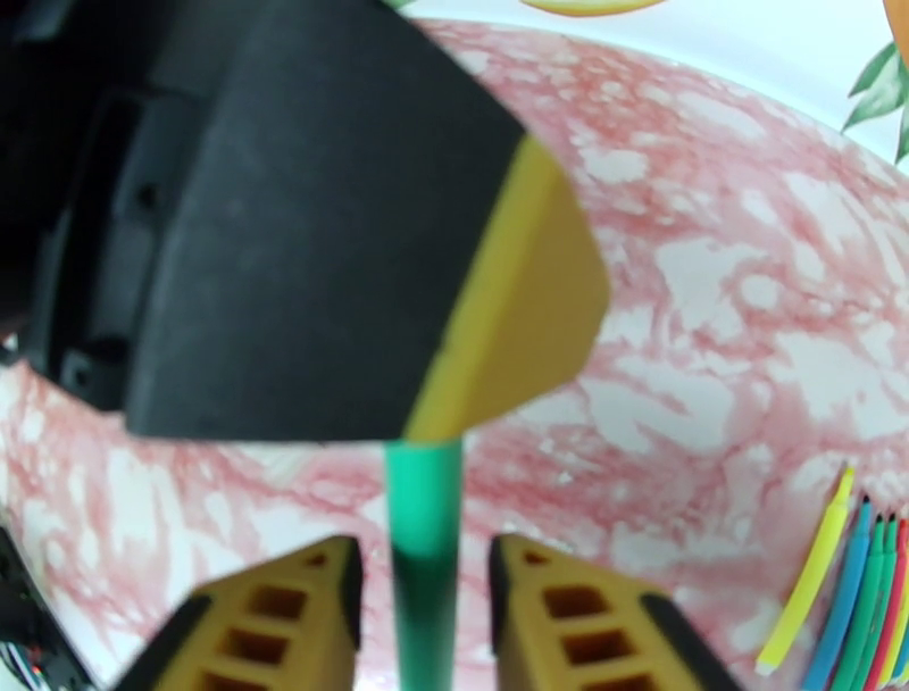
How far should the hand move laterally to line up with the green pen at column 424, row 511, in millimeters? Approximately 3 millimeters left.
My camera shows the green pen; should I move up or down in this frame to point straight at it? Up from the camera's view.
